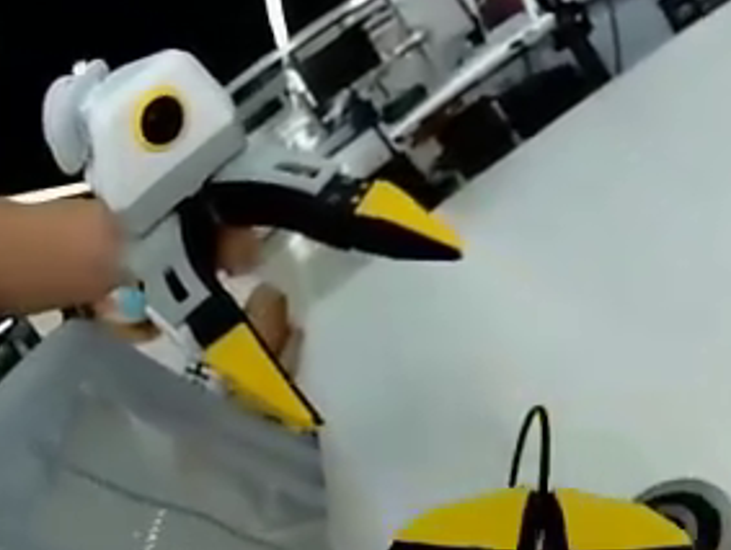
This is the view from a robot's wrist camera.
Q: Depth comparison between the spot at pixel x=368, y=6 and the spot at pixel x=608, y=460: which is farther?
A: the spot at pixel x=368, y=6
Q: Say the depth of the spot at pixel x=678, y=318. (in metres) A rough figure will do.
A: approx. 0.21m
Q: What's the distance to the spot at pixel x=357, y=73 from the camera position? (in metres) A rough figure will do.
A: approx. 3.31m
